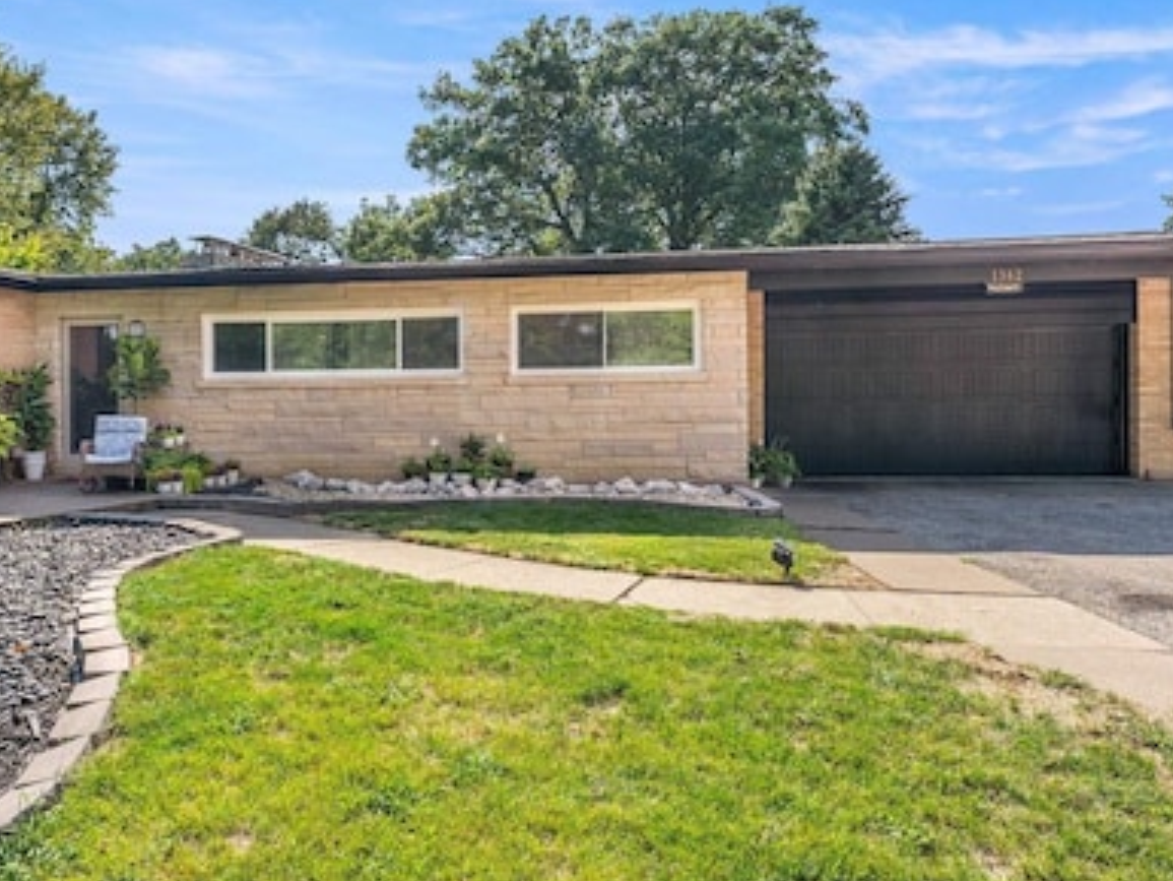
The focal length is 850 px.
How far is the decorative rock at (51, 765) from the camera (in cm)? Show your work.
Opposite edges: (14, 783), (88, 746)
True size: about 29.8 cm
Size in the image = sqrt((88 - 14)^2 + (783 - 746)^2) = 83 px
Depth = focal length * true size / size in the image = 850 * 29.8 / 83 = 305.2 cm
